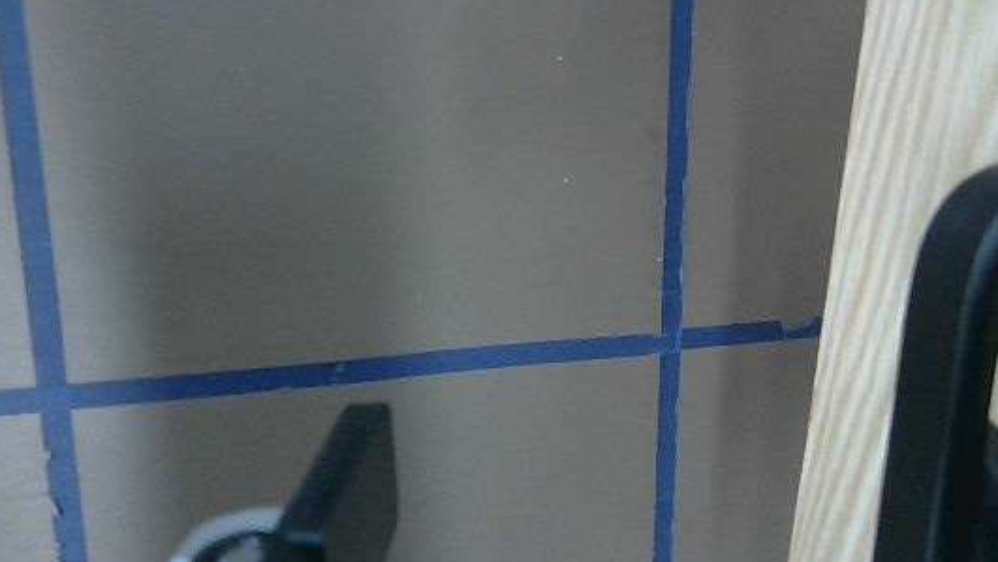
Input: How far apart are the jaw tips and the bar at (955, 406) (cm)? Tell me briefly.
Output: 5.4 centimeters away.
